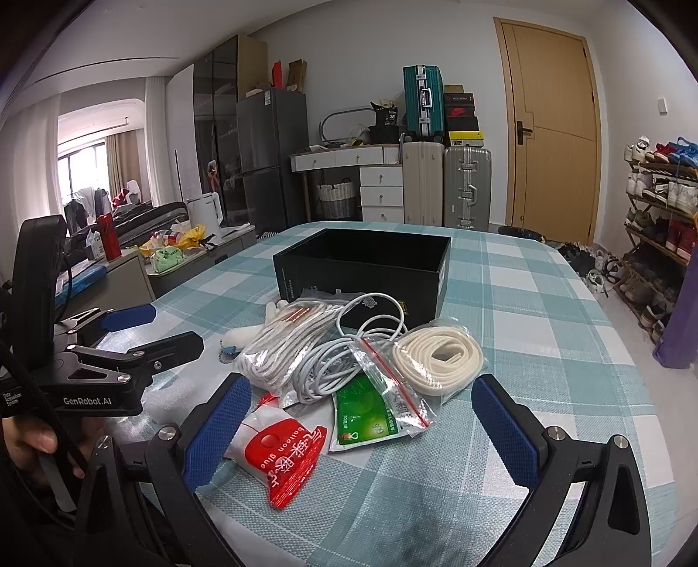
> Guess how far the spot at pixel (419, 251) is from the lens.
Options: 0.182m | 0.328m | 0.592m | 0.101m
0.328m
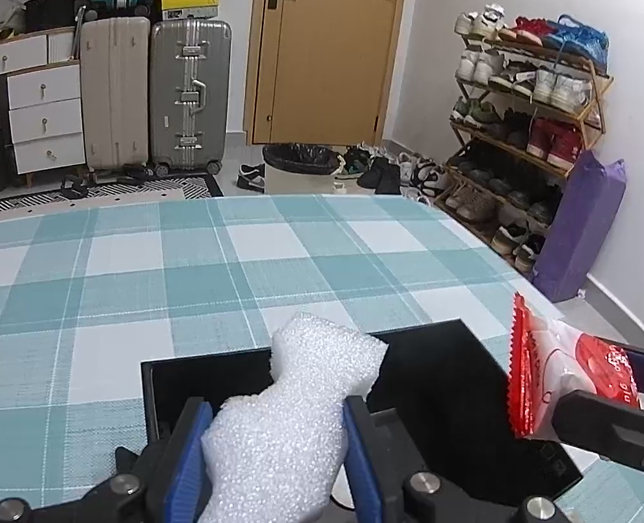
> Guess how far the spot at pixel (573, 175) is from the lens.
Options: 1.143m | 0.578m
1.143m
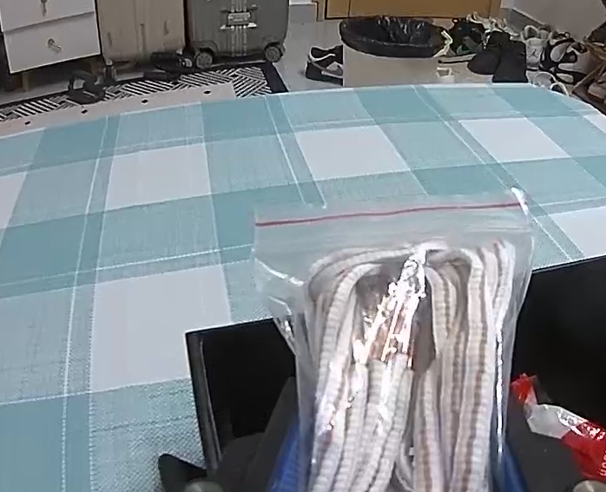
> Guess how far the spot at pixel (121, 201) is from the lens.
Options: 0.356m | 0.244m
0.356m
